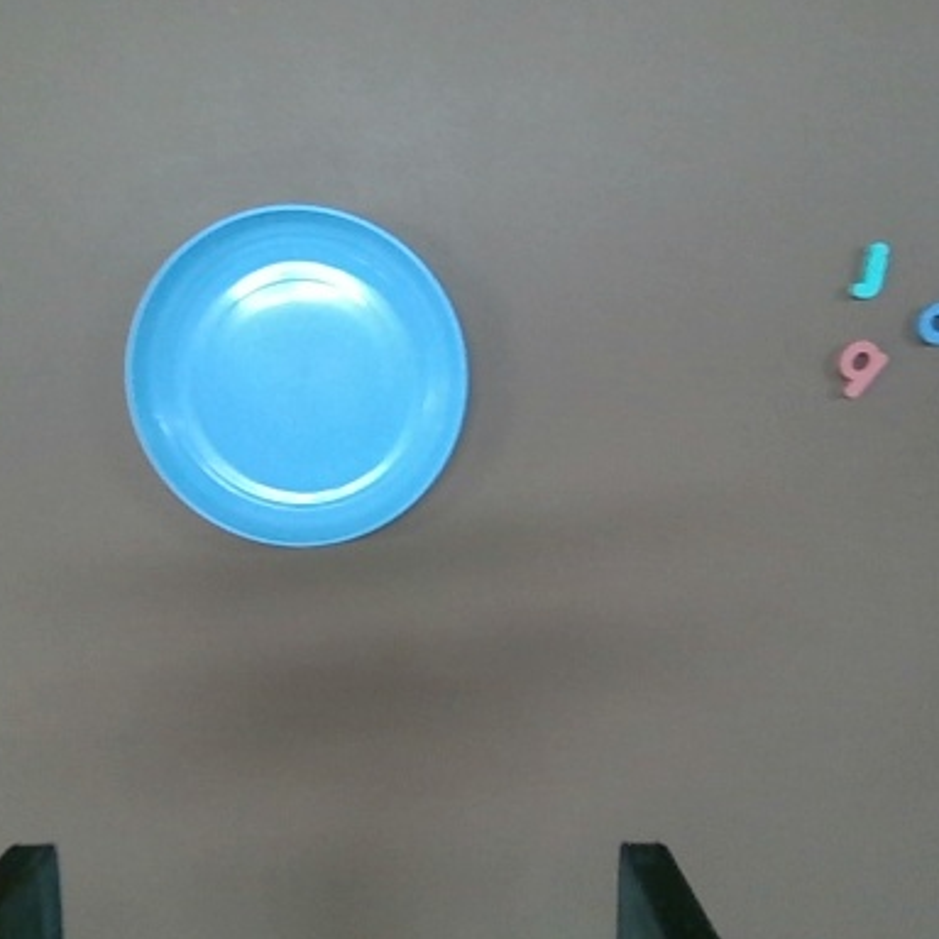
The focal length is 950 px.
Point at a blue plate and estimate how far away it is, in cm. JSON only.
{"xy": [299, 377], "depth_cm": 56.7}
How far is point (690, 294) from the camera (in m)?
0.568
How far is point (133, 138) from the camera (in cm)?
54.6
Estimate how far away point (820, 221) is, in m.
0.561
